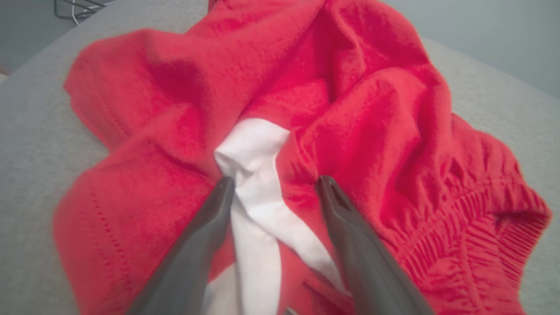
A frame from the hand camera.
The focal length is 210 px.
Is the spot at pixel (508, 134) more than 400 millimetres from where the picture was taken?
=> No.
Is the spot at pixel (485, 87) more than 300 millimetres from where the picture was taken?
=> No.
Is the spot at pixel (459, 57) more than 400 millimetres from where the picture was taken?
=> No.
